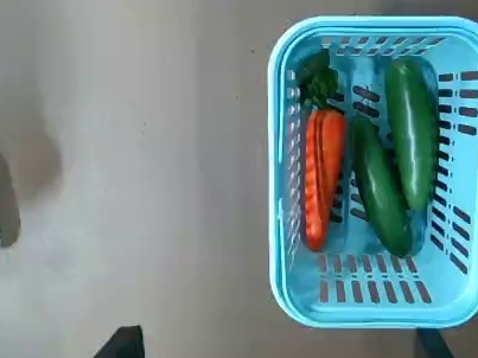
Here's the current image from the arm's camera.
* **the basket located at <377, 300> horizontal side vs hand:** right
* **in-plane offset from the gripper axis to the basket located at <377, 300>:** right by 0.076 metres, down by 0.105 metres
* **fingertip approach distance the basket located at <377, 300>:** 0.284 metres
